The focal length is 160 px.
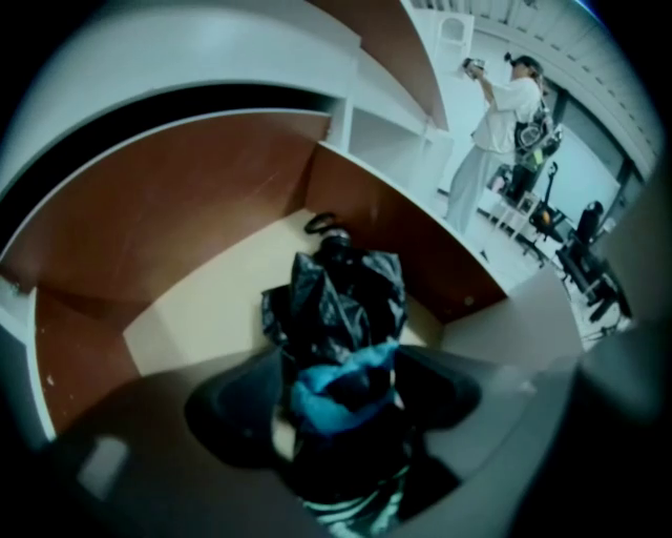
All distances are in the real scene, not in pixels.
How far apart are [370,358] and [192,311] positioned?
0.510 feet

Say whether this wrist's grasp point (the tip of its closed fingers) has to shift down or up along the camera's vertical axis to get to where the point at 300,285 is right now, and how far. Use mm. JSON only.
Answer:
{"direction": "up", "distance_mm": 44}

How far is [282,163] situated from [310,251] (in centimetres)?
9.9

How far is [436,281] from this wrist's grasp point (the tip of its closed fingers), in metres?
0.126

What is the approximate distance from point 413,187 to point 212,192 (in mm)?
964

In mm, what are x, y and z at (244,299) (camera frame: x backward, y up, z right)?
(-136, -30, -89)

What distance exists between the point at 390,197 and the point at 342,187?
5.6 centimetres

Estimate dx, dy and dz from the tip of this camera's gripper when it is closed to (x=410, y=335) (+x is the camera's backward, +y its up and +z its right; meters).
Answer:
(-0.058, -0.025, 0.076)

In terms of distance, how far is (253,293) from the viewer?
14.1cm

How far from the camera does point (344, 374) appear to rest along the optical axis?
78 mm

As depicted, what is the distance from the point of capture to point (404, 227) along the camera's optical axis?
0.153 meters

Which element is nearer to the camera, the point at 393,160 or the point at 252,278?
the point at 252,278

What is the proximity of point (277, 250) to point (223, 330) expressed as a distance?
9.9cm

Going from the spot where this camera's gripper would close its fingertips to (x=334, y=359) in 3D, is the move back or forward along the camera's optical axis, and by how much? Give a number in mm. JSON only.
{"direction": "back", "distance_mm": 31}

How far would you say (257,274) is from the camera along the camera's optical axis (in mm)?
152

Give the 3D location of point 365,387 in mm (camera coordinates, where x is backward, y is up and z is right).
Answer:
(-77, -67, 16)

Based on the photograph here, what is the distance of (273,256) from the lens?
0.167m

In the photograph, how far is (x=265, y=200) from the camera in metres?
0.153

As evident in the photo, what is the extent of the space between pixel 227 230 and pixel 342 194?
5.14 inches

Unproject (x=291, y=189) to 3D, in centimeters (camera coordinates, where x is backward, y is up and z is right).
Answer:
(-17.3, 9.4, -5.5)

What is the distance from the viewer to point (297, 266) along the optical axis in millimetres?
94

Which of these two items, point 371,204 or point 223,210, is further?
point 371,204

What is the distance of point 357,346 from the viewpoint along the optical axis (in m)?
0.085

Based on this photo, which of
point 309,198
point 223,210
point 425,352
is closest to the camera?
point 425,352

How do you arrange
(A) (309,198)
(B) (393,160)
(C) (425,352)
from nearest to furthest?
(C) (425,352) < (A) (309,198) < (B) (393,160)

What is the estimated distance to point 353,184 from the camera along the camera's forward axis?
0.158 metres

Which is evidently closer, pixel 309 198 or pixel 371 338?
pixel 371 338
